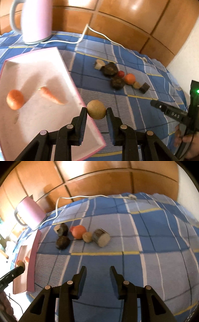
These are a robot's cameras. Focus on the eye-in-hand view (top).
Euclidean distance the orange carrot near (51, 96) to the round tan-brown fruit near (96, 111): 10.1 centimetres.
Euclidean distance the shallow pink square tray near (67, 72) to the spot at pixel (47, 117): 10.4 centimetres.
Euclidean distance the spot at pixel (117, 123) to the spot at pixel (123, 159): 4.4 centimetres.
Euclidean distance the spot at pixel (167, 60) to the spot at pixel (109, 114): 84.0 centimetres.
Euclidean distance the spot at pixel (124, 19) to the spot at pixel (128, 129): 53.6 centimetres.
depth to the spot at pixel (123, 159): 4.0 centimetres.
